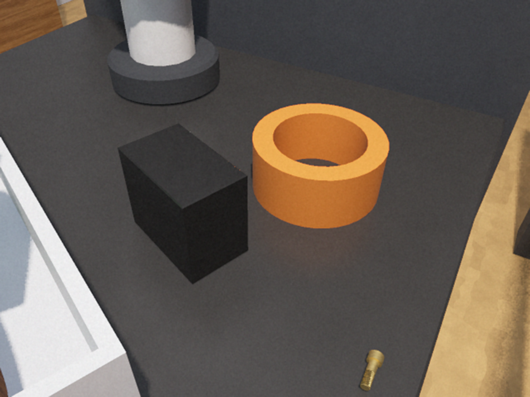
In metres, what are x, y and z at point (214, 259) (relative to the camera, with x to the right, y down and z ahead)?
(-0.035, 0.042, 0.325)

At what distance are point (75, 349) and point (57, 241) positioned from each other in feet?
0.246

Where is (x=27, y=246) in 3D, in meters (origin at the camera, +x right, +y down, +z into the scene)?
(-0.173, 0.035, 0.345)

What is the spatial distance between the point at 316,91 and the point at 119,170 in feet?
0.788

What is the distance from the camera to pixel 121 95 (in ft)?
1.674

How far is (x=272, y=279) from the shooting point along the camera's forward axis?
32.9 cm

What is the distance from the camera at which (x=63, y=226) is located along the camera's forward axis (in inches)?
14.36

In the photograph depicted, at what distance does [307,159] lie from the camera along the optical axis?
0.435 meters

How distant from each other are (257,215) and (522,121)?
1738 mm

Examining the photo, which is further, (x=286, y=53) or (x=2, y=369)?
(x=286, y=53)

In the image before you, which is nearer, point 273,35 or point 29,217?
point 29,217

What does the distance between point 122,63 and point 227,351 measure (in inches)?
13.56

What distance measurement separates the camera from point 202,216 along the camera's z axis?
0.293 m

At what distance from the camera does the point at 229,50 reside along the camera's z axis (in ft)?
2.010

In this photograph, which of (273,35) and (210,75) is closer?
(210,75)

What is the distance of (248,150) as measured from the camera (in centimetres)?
44.5

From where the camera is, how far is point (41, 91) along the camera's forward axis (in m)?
0.523
